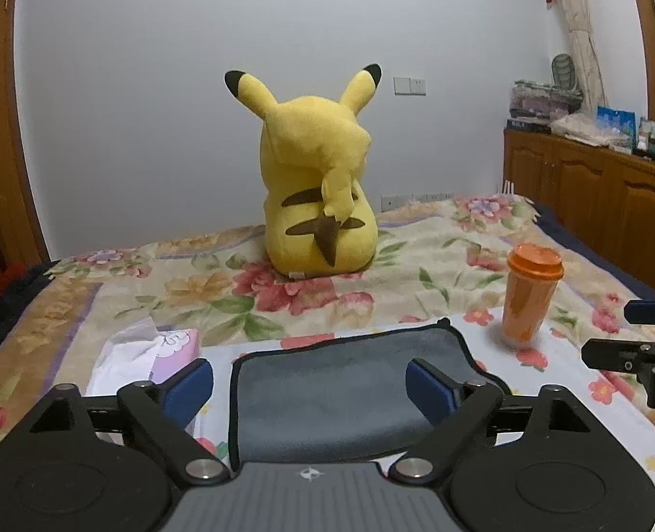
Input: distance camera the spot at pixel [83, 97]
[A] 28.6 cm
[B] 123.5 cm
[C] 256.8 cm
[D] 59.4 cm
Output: [B] 123.5 cm
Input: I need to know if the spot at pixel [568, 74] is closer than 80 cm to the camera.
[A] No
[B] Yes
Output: [A] No
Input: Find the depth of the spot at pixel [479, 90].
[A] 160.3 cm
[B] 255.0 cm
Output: [A] 160.3 cm
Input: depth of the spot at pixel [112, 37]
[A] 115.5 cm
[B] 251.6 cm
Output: [A] 115.5 cm
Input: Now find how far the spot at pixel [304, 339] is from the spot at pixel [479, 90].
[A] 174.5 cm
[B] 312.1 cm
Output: [A] 174.5 cm
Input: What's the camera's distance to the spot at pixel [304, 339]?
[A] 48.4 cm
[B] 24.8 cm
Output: [A] 48.4 cm
